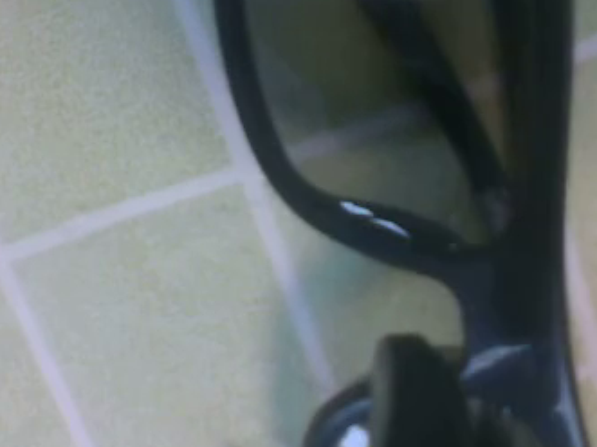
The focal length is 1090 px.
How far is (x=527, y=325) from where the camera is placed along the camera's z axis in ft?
0.528

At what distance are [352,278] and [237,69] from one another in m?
0.037

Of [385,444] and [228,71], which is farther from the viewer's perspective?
[228,71]

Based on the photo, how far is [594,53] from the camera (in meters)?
0.161

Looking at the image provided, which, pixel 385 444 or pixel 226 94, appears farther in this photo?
pixel 226 94

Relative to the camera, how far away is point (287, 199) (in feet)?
0.534

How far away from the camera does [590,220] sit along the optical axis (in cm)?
16.9

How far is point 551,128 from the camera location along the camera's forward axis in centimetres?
15.6

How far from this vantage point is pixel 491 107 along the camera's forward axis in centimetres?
16.1

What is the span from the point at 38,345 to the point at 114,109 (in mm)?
40

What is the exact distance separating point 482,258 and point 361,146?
2.4cm

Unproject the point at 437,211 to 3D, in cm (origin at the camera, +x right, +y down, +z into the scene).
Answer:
(2.1, -0.2, 16.7)

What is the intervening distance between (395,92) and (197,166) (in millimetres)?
31

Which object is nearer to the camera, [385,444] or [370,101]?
[385,444]

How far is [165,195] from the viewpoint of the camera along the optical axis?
164 millimetres

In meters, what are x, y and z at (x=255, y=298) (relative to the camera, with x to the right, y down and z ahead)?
(-0.007, 0.012, 0.170)

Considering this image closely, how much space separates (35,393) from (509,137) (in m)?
0.084

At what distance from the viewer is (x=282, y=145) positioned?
161mm

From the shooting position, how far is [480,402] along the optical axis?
165 millimetres

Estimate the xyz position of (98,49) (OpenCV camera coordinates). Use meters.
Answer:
(-0.029, -0.025, 0.157)

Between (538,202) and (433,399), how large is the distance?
0.206 feet
